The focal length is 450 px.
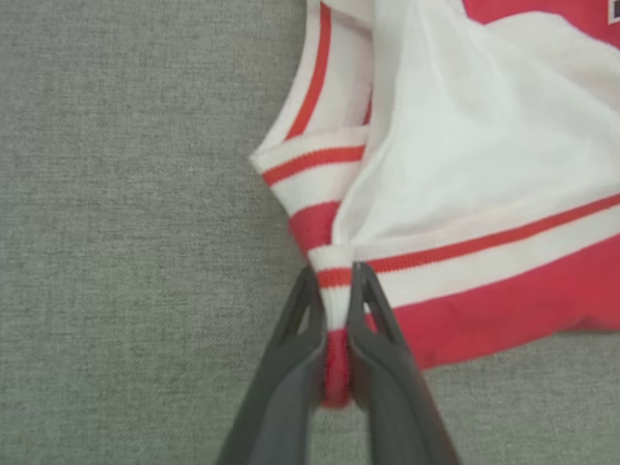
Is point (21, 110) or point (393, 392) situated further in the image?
point (21, 110)

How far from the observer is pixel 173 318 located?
13.5 cm

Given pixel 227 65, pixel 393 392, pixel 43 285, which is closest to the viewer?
pixel 393 392

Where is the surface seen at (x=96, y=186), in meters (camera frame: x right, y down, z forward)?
(-0.069, -0.015, 0.144)

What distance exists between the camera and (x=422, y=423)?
64 mm

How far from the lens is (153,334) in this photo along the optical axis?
0.438ft

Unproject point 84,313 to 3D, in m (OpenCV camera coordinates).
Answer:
(-0.068, 0.024, 0.133)

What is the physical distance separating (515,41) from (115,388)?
7.01 inches

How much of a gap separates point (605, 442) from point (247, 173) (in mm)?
149

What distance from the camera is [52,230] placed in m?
0.139

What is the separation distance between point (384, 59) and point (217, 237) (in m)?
0.075

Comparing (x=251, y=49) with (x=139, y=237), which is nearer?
(x=139, y=237)

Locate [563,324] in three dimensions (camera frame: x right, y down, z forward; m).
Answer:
(0.083, 0.030, 0.142)

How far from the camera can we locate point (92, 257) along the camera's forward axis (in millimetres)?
138

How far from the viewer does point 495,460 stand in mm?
134

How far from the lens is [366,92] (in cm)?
15.0

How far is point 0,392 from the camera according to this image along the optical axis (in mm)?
126

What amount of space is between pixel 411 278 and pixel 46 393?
11.1cm

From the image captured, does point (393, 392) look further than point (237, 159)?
No

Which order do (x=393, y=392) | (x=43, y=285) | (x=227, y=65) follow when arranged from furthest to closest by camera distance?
(x=227, y=65), (x=43, y=285), (x=393, y=392)

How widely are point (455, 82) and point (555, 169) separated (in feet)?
0.142

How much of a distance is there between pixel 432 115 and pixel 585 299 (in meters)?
0.078

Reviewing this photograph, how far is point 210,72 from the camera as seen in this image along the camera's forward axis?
0.525 ft
